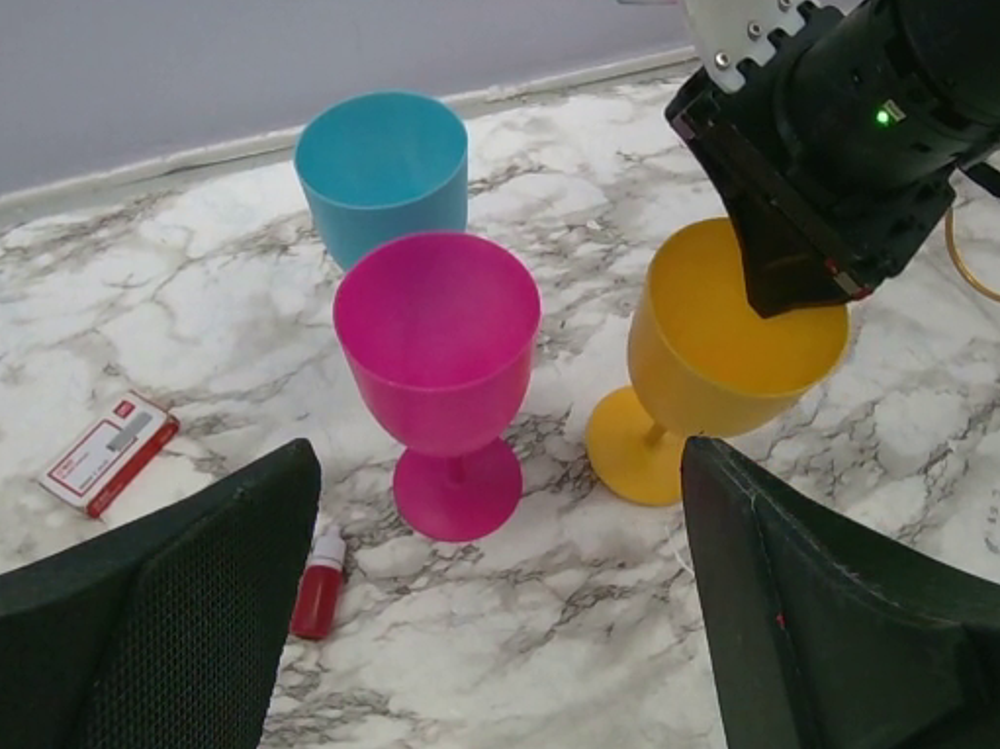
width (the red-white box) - 39 mm
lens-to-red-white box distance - 433 mm
